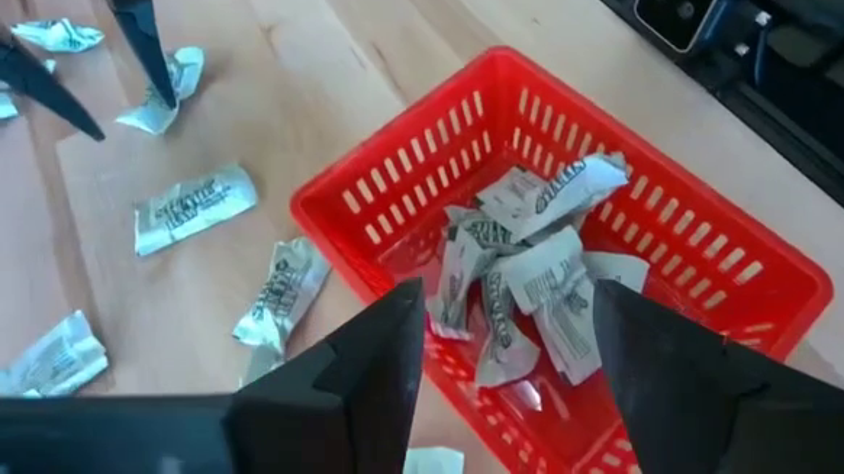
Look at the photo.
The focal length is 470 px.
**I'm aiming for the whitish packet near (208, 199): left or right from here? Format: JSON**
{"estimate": "left"}

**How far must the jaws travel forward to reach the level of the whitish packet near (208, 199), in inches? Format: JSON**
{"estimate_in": 5.0}

